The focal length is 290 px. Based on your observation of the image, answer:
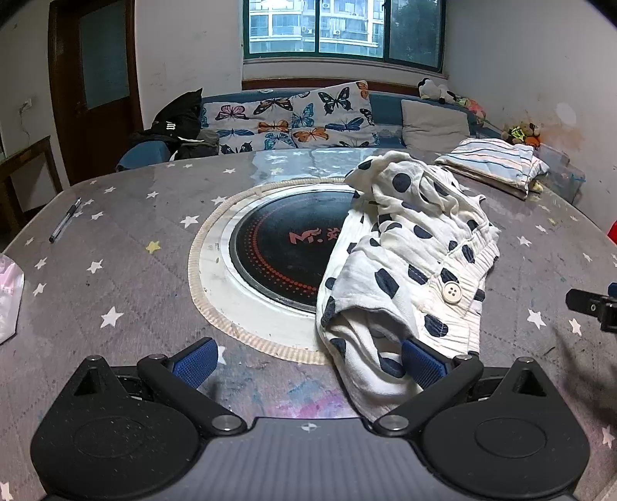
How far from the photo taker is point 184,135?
134.4 cm

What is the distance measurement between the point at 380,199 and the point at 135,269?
0.265 meters

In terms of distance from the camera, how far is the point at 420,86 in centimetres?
186.7

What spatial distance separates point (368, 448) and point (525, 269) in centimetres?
30.8

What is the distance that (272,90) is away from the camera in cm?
164.3

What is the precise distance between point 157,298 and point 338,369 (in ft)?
0.530

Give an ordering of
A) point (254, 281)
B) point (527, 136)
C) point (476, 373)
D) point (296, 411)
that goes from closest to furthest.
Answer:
point (476, 373)
point (296, 411)
point (254, 281)
point (527, 136)

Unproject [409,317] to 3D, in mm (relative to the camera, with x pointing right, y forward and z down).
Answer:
(60, 164, 28)

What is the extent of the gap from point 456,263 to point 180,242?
0.275 m

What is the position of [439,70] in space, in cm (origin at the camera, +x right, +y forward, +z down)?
(138.5, 227.2, -214.4)

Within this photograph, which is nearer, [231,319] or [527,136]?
[231,319]

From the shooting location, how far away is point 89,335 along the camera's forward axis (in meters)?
0.185

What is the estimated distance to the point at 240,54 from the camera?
1.557 meters

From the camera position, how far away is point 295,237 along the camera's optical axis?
30.1 cm

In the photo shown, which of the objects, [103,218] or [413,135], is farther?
[413,135]

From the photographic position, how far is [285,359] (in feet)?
0.597

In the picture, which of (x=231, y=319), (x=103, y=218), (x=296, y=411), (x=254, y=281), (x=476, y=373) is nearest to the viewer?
(x=476, y=373)

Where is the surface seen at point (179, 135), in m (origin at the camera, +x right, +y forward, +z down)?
(-0.707, 1.326, -0.738)

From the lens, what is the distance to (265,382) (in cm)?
16.7

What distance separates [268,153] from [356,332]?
1.573 feet

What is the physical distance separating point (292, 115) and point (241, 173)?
1.461 m

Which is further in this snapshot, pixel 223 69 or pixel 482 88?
pixel 482 88

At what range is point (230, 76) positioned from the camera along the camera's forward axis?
164.5 cm
